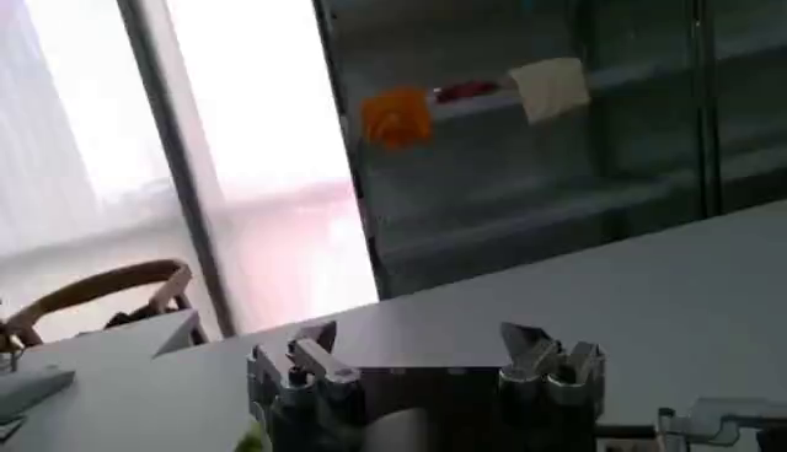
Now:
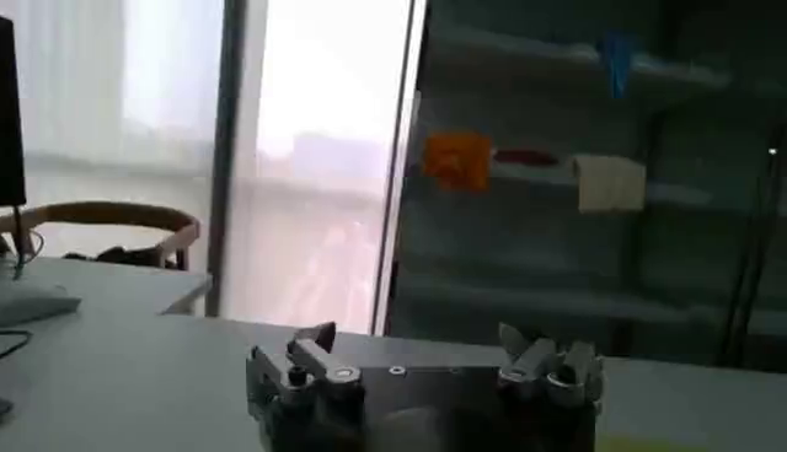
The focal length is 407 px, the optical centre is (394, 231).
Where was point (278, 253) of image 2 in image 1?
[272, 266]
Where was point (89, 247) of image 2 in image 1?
[93, 323]
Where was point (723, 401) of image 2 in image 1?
[685, 252]
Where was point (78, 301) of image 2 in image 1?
[71, 373]
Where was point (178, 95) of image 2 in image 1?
[120, 151]
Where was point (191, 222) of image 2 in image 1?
[179, 266]
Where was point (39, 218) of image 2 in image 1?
[34, 314]
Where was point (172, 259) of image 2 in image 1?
[172, 305]
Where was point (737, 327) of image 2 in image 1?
[712, 180]
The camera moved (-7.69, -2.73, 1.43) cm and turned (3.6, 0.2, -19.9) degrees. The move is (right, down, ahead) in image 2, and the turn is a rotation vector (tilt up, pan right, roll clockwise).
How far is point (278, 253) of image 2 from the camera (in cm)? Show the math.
In image 1: (272, 266)
Lens distortion: small
With the camera's turn undone = (272, 266) rotated by (-3.6, -0.2, 19.9) degrees = (261, 247)
Disparity in x = 261 - 278 = -17 px
Pixels from centre = 261 - 394 = -133 px
Depth = (focal length · move right - pixels from centre · move ahead) / disparity = (407 · (-7.69) - (-133) · 1.43) / (-17) = (-3129.83 - (-190.19)) / (-17) = -2939.64 / (-17) = 172.9 cm
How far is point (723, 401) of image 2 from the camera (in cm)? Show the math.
In image 1: (685, 252)
Lens distortion: small
With the camera's turn undone = (685, 252) rotated by (-3.6, -0.2, 19.9) degrees = (657, 376)
Disparity in x = 657 - 723 = -66 px
Pixels from centre = 657 - 394 = 263 px
Depth = (focal length · move right - pixels from centre · move ahead) / disparity = (407 · (-7.69) - 263 · 1.43) / (-66) = (-3129.83 - 376.09) / (-66) = -3505.92 / (-66) = 53.1 cm
